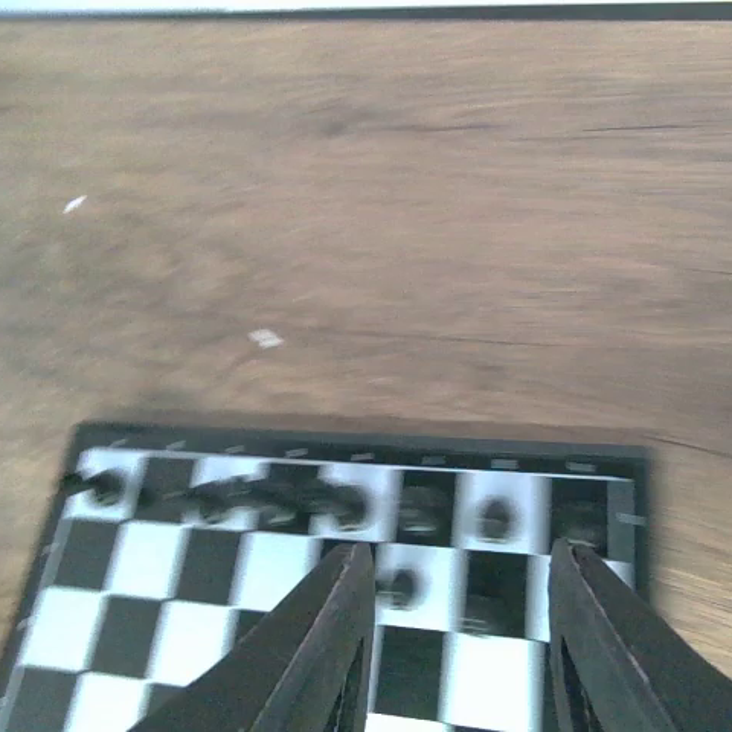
**What lateral offset separates the board seen at (141, 593) from the gripper's fingertips? Tell me briefly.**
For the board seen at (141, 593): 140 mm to the left.

**Work out how far left or right the black pawn seen at (496, 514) is from the claw. Tell me briefly.**
Approximately 15 mm to the right.

**Estimate the distance from the camera to the board seen at (141, 593). Tell me briefly.**
It's 259 mm away.

**In the direction the fingers point, how far is the black pawn seen at (496, 514) ahead of the jaws? Tell me briefly.**
About 124 mm.

